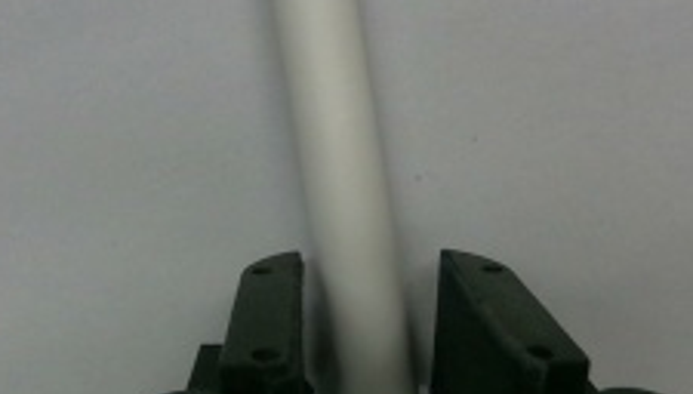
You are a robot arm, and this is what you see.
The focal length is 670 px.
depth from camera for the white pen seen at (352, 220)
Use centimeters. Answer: 9.9 centimeters, roughly.
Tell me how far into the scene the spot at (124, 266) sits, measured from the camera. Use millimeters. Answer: Depth: 112 millimeters.
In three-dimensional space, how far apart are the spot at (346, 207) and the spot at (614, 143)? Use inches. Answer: That's roughly 1.9 inches.
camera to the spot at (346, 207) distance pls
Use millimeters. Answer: It's roughly 102 millimeters from the lens.
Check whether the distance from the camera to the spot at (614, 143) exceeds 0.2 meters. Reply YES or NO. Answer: NO
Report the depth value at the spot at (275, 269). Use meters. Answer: 0.091 meters, roughly.
